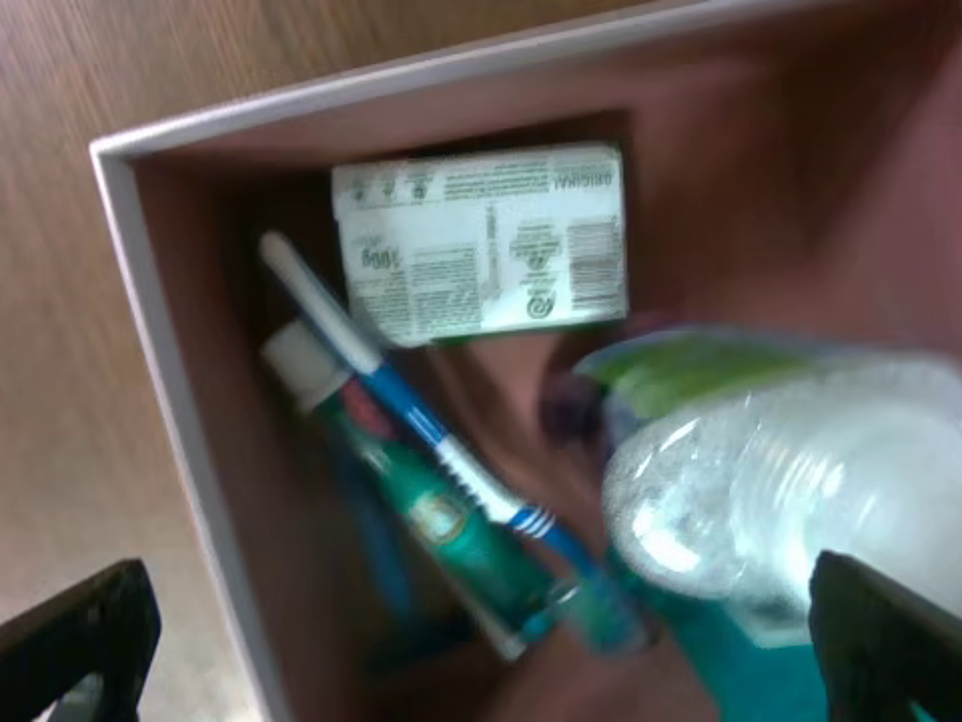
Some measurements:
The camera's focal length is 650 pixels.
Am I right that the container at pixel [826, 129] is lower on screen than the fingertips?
No.

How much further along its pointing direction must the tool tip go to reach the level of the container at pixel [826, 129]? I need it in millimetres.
Roughly 144mm.

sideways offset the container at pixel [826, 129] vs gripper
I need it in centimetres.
11.3cm to the right, more or less.

